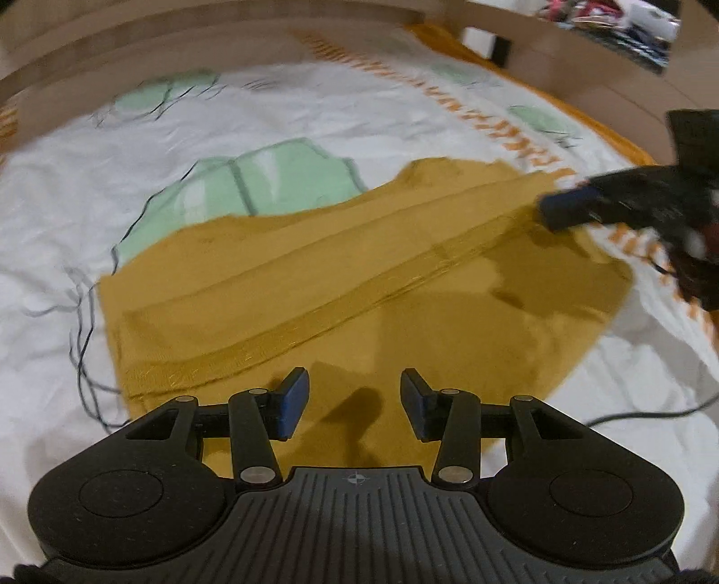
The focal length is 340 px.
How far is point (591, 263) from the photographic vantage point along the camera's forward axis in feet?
0.83

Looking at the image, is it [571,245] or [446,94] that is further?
[446,94]

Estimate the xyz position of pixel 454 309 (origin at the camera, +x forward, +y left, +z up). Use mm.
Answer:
(206, -63, -5)

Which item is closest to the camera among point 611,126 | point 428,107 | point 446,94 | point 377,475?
point 377,475

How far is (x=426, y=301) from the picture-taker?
20.8 centimetres

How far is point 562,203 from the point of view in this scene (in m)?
0.18

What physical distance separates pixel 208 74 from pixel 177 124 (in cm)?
26.0

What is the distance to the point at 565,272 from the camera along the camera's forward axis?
0.24 metres

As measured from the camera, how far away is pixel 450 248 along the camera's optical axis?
237 millimetres

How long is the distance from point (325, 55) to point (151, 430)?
82.1 cm

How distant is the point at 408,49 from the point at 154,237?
0.88m

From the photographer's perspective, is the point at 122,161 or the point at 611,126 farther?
the point at 611,126

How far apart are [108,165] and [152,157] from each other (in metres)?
0.06

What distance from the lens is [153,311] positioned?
0.18 meters

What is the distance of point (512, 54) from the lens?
75.4 centimetres

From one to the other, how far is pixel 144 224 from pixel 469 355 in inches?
10.30

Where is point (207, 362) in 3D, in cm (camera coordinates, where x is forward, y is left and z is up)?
(16.9, 8.0, -3.3)

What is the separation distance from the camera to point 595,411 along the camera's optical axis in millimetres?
162

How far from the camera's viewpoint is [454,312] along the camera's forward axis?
0.671ft

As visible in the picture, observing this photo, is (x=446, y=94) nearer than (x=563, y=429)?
No

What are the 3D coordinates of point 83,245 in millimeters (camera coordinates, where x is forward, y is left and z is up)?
(224, 241, 50)

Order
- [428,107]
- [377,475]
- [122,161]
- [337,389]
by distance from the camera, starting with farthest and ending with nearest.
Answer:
[428,107], [122,161], [337,389], [377,475]

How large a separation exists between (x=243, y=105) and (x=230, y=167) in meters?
0.21
